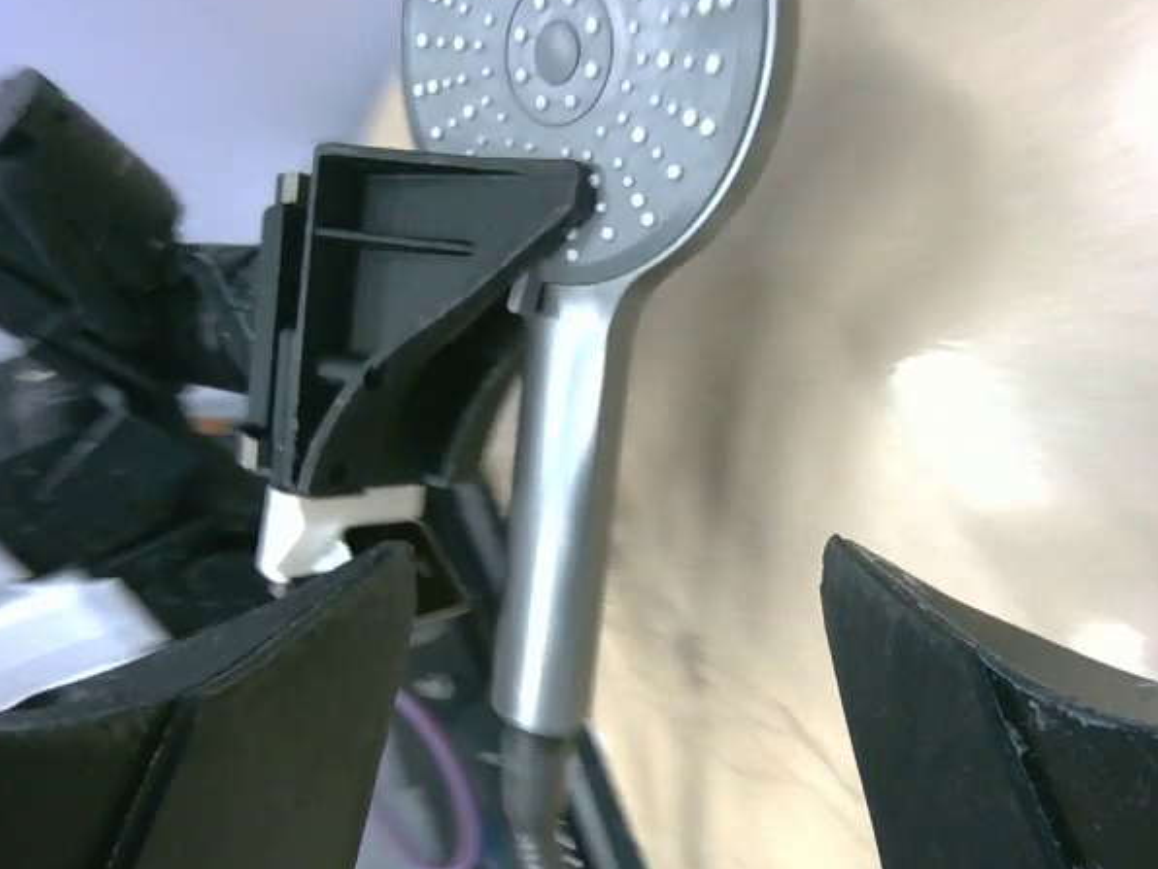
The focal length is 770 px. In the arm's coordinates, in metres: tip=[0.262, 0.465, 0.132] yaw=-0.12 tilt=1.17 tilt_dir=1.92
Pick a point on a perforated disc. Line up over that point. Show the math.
Perforated disc: pixel (638, 82)
Going straight down, the gripper lands at: (895, 547)
Offset right in the image ≈ -0.011 m
Offset up in the image ≈ 0.110 m
Image right, in the arm's axes = (cos(yaw), sin(yaw)) = (cos(-0.12), sin(-0.12)) = (0.993, -0.120)
Image up, in the arm's axes = (-sin(yaw), cos(yaw)) = (0.120, 0.993)
Move = offset right · image right + offset up · image up = -0.011 · (0.993, -0.120) + 0.110 · (0.120, 0.993) = (0.002, 0.111) m
Goal = tip + move = (0.262, 0.465) + (0.002, 0.111) = (0.264, 0.576) m
Distance to move = √(0.002² + 0.111²) = 0.111 m
Lined up before the move (within 0.02 m)? 0.111 ≥ 0.02, so no
